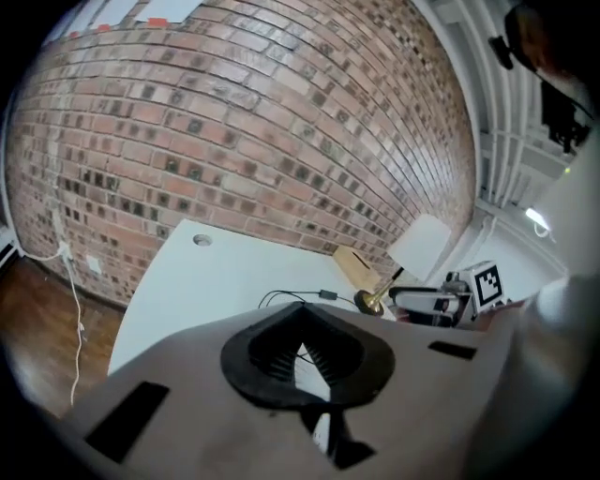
Which is at a greater distance from the camera, the point at [256, 207] or the point at [259, 147]? Farther: the point at [256, 207]
From the camera, how far is the point at [361, 266] (centimeters)? It's roughly 57.1cm from the lens.
Please tell me the depth of the point at [404, 119] as seen from the camera. [centimeters] It's roughly 44.5cm from the lens.
What's the range from the camera to the point at [323, 228] (centimeters)? The camera is 61.6cm from the point at [323, 228].
How far away does the point at [287, 189] sit from the point where this was shot (centimeters)? Looks like 47.2cm.
Depth of the point at [272, 167] from the viewer (centimeters)? That's 41.6cm.
